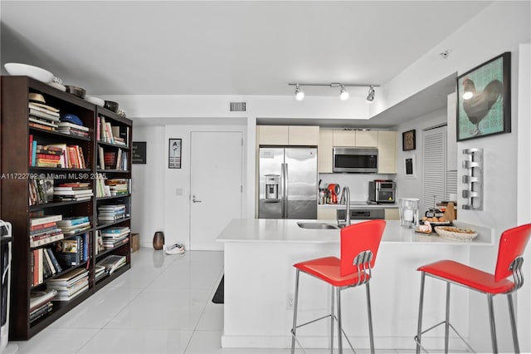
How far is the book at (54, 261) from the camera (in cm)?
257.0
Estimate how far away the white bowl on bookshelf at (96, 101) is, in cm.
311.5
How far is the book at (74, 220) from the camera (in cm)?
281.4
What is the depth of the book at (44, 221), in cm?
238.7
